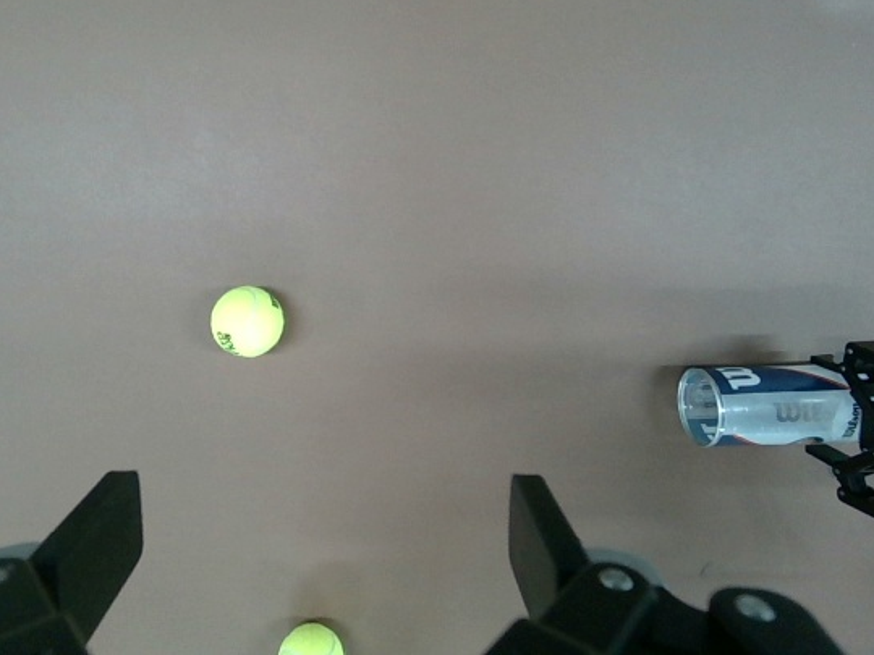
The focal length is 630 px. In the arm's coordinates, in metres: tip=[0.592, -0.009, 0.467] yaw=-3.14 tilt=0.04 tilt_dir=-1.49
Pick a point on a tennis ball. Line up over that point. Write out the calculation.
Tennis ball: pixel (246, 314)
Going straight down, the gripper lands at: (357, 315)
Gap right in the image: about -0.101 m
Gap up in the image: about 0.008 m
Image right, in the arm's axes = (cos(yaw), sin(yaw)) = (cos(-3.14), sin(-3.14)) = (-1.000, -0.002)
Image up, in the arm's axes = (-sin(yaw), cos(yaw)) = (0.002, -1.000)
Move = gap right * image right + gap up * image up = -0.101 * (-1.000, -0.002) + 0.008 * (0.002, -1.000) = (0.101, -0.008) m
Goal = tip + move = (0.592, -0.009) + (0.101, -0.008) = (0.693, -0.017) m
Distance to move = sqrt(0.101^2 + (-0.008)^2) = 0.101 m
Already lined up (within 0.02 m)? 0.101 >= 0.02, so no
